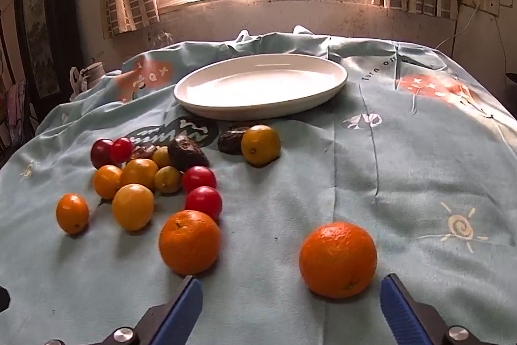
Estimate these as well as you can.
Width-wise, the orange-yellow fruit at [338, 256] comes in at 0.044 meters.
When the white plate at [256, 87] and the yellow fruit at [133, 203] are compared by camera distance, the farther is the white plate.
